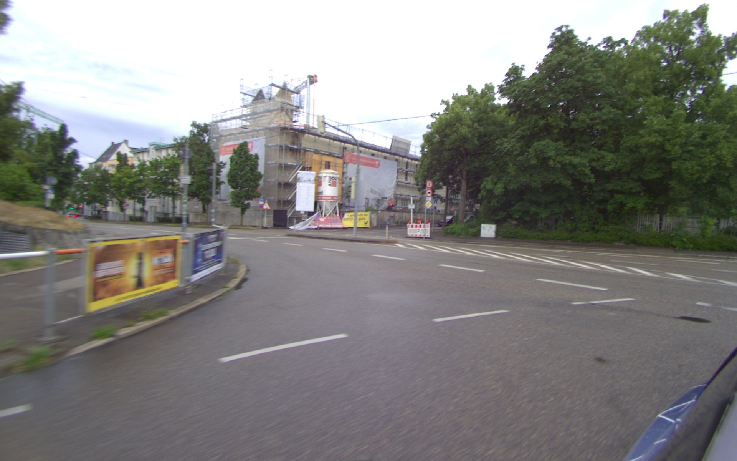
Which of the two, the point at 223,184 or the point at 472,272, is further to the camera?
the point at 223,184

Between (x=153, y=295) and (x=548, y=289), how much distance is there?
24.1 ft

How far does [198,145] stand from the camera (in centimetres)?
5546

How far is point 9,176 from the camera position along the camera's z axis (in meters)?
21.0

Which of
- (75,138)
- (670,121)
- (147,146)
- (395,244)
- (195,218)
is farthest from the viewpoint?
(147,146)

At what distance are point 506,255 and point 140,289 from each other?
12.2m

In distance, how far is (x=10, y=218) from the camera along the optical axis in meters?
9.37

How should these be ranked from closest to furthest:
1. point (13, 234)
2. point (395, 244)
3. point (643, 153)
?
point (13, 234), point (395, 244), point (643, 153)

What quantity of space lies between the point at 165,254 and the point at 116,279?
103cm

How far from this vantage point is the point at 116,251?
5.09 m

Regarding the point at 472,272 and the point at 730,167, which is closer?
the point at 472,272

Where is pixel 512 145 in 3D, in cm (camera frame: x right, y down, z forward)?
(1046, -545, 2683)

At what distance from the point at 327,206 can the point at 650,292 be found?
3788cm

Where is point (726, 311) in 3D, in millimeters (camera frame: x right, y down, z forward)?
(5978, 1353, 6275)

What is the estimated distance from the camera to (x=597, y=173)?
29.2 m

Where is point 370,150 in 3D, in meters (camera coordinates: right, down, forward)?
(0.99, -10.80, 56.93)

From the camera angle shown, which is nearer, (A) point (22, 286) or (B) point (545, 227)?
(A) point (22, 286)

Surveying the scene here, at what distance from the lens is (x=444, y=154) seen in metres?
31.1

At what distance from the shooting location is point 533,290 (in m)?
7.75

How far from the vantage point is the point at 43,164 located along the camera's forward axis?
29427mm

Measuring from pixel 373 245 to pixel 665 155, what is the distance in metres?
18.8

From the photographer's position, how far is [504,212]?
100 feet

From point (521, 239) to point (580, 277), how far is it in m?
18.5
